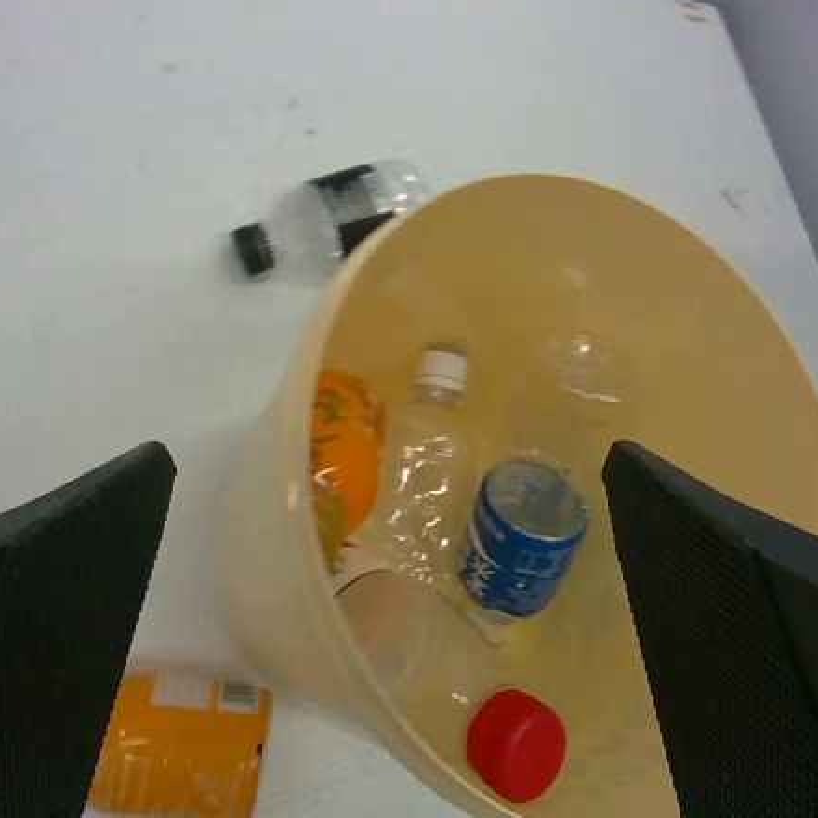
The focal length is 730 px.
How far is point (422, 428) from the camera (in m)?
0.418
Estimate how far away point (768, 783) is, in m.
0.083
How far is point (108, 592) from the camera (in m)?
0.123
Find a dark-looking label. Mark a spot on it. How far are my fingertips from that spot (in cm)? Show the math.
Where the fingertips would meet: pixel (378, 497), depth ≈ 14.8 cm
Dark-looking label: pixel (356, 196), depth ≈ 47.0 cm
Forward = object depth − fingertip depth = 47.0 − 14.8 = 32.2 cm
Right of the fingertips ≈ -3.3 cm
Down from the fingertips ≈ -14.2 cm
Total distance = √(forward² + right² + down²) = √(32.2² + (-3.3)² + (-14.2)²) = 35.3 cm
